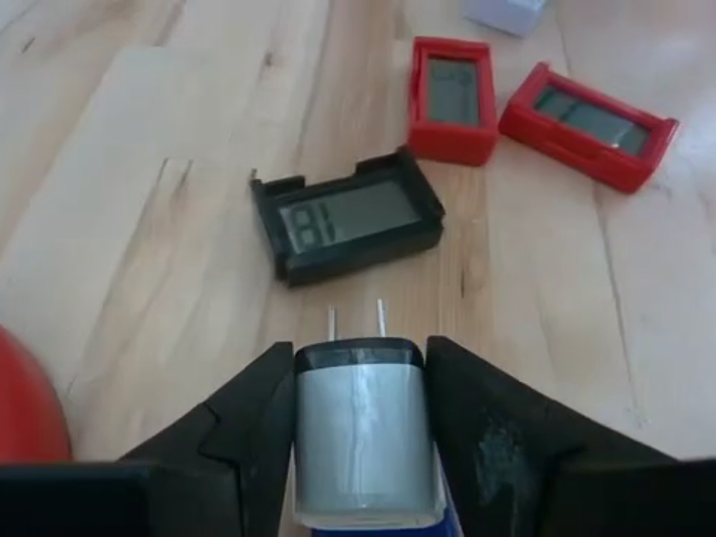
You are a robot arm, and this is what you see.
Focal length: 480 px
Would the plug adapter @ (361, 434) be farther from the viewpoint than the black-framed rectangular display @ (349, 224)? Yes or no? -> No
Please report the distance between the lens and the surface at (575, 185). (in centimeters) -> About 20.5 cm
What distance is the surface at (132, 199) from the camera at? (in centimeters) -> About 18.0 cm
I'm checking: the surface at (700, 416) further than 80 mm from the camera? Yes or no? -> Yes
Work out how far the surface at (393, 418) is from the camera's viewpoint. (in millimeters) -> About 92 mm
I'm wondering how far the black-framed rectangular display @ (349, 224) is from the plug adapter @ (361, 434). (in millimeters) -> About 92 mm
